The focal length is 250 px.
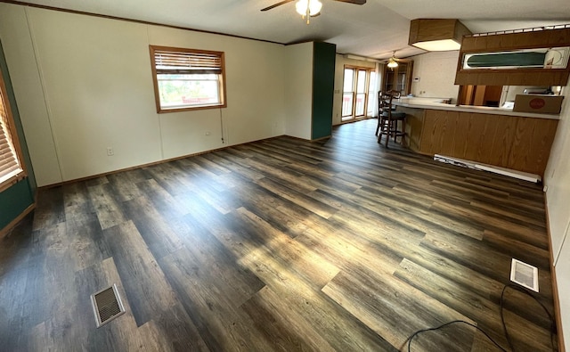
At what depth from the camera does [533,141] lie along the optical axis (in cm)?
373

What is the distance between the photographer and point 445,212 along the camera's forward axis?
284 cm

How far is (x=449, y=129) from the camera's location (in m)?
4.58

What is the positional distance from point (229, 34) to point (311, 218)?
424 cm

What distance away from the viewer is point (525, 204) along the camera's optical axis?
3.04 metres

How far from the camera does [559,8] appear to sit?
3.21 metres

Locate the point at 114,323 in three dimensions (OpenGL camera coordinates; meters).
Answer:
(-1.04, -0.90, -1.55)

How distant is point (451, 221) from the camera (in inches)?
104

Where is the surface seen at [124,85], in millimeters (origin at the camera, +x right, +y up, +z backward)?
(-2514, 1407, -3971)

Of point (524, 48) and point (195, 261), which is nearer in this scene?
point (195, 261)

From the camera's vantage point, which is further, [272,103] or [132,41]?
[272,103]

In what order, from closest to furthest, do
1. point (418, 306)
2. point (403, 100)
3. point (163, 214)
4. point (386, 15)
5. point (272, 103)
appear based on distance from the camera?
point (418, 306)
point (163, 214)
point (386, 15)
point (272, 103)
point (403, 100)

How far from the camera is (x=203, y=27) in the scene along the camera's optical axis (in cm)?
450

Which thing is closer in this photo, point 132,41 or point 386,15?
point 132,41

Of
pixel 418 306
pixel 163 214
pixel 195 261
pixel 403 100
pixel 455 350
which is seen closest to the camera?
pixel 455 350

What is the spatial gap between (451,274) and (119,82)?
15.8ft

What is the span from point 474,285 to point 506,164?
3240 millimetres

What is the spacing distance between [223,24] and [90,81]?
231 centimetres

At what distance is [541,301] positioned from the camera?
170cm

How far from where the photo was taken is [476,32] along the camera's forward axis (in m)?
5.27

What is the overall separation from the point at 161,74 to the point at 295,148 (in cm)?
290

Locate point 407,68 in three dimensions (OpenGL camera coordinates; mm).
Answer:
(4435, 3903, -9195)

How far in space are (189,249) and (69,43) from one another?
3.40 metres
